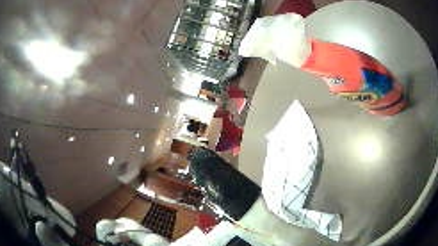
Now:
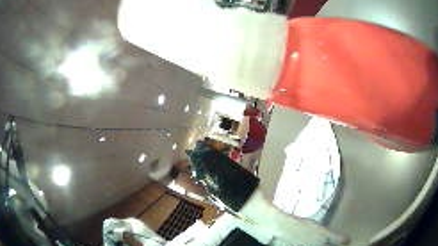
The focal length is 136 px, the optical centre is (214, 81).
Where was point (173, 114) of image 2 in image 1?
[143, 115]
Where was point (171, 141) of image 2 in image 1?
[140, 143]
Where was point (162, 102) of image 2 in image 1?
[133, 102]
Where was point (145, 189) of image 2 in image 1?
[115, 193]
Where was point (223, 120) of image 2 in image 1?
[190, 122]
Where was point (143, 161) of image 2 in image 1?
[112, 163]
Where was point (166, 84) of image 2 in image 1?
[138, 84]
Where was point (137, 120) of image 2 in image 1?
[107, 120]
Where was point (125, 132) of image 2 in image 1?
[94, 132]
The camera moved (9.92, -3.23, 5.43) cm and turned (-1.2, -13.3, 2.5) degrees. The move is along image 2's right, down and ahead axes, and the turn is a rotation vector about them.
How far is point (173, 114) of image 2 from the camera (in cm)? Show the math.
Same point in image 1: (143, 115)
Lens distortion: too large to triangulate
Depth ~ 430.4 cm
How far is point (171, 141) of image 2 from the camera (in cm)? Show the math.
Same point in image 1: (140, 143)
Lens distortion: too large to triangulate
Depth ~ 450.0 cm
